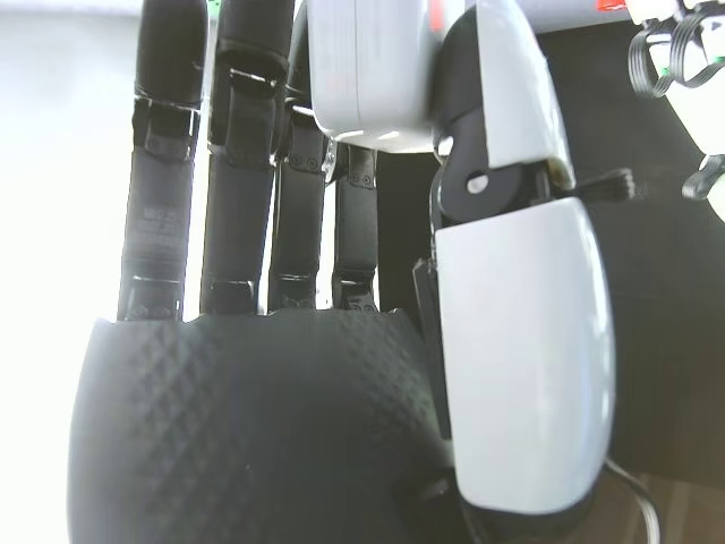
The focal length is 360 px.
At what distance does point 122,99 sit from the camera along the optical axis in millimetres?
283

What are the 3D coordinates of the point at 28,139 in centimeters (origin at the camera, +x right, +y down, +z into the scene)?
(-24.4, -11.1, 24.6)

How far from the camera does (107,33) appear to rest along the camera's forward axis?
0.870ft

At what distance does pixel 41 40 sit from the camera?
239 mm

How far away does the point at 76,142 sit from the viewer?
0.872 feet

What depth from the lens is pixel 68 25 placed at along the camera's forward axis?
24.8 centimetres

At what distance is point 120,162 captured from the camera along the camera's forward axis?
0.949 ft

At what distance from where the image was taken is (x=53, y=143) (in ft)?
0.841

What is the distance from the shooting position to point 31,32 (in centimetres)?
23.4

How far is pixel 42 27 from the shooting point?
0.238 meters

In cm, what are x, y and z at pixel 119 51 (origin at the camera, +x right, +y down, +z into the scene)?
(-19.7, -19.3, 27.4)
